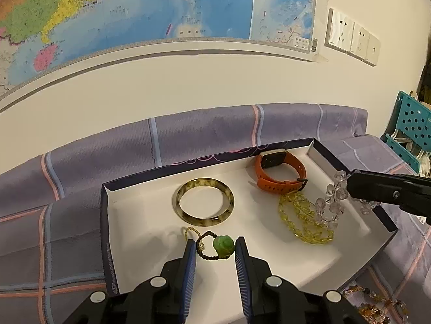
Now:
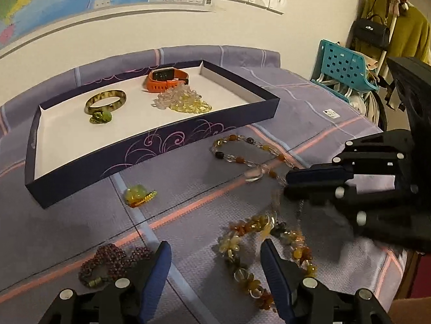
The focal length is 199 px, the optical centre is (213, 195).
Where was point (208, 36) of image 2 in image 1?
[308, 93]
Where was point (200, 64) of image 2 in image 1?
[310, 143]
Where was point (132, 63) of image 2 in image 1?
[227, 126]
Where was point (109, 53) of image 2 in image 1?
[196, 104]
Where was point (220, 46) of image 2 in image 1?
[319, 105]
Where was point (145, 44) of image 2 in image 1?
[241, 97]
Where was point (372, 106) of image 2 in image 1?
out of view
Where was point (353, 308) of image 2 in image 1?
on the gripper
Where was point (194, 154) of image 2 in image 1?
hidden
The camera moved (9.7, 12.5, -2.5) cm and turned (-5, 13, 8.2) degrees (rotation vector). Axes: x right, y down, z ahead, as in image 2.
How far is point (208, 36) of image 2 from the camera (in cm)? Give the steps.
Same point in image 1: (308, 93)
Lens distortion: too large to triangulate
Depth ≈ 37.0 cm
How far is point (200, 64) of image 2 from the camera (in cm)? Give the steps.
Same point in image 1: (310, 143)
Lens distortion: too large to triangulate
Depth ≈ 31.8 cm
